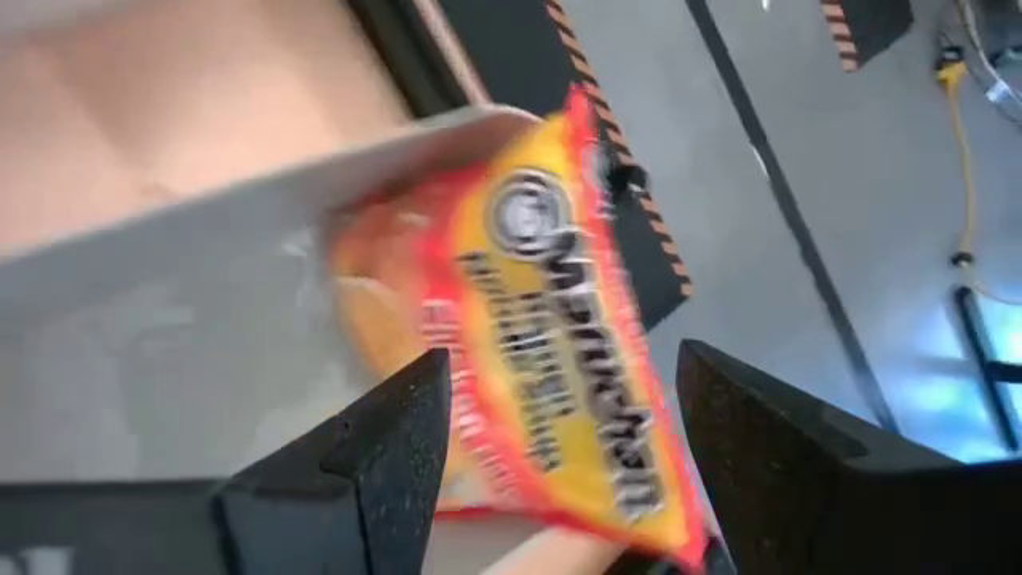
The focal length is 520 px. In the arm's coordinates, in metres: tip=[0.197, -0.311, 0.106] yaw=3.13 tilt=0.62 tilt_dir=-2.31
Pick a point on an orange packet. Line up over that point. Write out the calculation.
Orange packet: pixel (543, 320)
Spot straight below the gripper: (475, 363)
Error right in the image: about 0.016 m
Error up in the image: about 0.012 m
Image right, in the arm's axes = (cos(yaw), sin(yaw)) = (cos(3.13), sin(3.13)) = (-1.000, 0.012)
Image up, in the arm's axes = (-sin(yaw), cos(yaw)) = (-0.012, -1.000)
Move = error right * image right + error up * image up = 0.016 * (-1.000, 0.012) + 0.012 * (-0.012, -1.000) = (-0.016, -0.012) m
Target = tip + move = (0.197, -0.311) + (-0.016, -0.012) = (0.181, -0.323) m
Distance to move = sqrt((-0.016)^2 + (-0.012)^2) = 0.02000 m
Lined up before the move (within 0.02 m)? 0.02000 >= 0.02, so no
